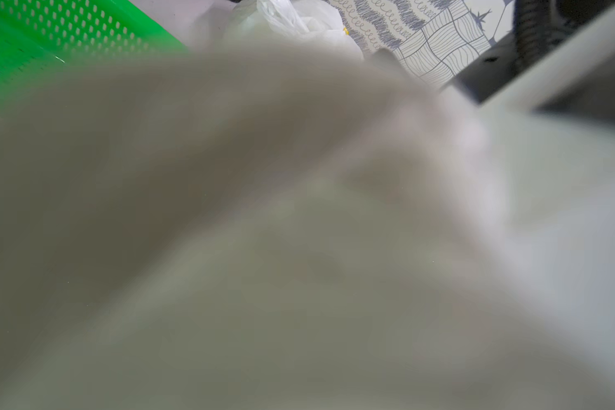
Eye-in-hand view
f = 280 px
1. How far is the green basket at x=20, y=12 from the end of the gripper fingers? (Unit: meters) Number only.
0.395
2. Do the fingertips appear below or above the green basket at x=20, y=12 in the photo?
below
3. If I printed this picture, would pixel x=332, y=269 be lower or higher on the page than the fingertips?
higher
